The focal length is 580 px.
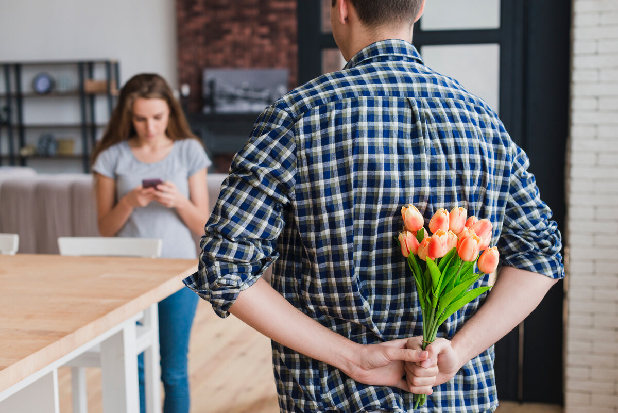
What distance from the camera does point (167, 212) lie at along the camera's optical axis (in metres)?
2.20

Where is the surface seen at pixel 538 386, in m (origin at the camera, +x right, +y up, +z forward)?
(1.04, -0.81, 2.60)

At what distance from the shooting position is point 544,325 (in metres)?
2.56

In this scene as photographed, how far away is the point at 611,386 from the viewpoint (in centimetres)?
241

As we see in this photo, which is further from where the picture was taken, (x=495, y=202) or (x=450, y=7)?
(x=450, y=7)

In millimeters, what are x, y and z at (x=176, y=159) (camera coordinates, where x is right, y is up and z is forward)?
(-517, 183, 2254)

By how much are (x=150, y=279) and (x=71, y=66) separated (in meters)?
8.28

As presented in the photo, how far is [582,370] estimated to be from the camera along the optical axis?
2426mm

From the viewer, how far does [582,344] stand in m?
2.41

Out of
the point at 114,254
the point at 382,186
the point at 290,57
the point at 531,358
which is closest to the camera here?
the point at 382,186

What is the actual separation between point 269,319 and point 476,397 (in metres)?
0.36

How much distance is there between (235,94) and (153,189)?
21.9 ft

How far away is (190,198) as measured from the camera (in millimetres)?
2264

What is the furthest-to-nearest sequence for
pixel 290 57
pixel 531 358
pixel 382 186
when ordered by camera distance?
pixel 290 57 > pixel 531 358 > pixel 382 186

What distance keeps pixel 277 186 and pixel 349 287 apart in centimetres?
18

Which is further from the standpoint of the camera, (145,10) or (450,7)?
(145,10)

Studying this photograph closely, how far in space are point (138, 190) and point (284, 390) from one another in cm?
135

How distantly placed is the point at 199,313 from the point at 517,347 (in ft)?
7.51

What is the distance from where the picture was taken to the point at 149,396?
1896mm

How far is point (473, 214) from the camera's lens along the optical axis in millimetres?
870

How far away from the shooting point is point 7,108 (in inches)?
351

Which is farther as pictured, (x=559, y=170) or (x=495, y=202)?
(x=559, y=170)

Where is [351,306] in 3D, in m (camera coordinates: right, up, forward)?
(0.06, -0.14, 0.83)
